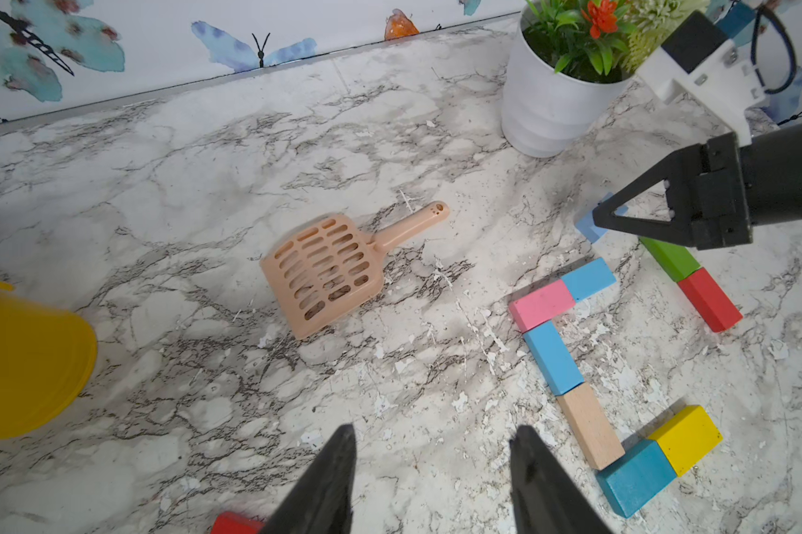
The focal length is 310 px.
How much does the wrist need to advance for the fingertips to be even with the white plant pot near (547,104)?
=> around 30 centimetres
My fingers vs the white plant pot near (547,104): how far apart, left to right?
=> right by 12 centimetres
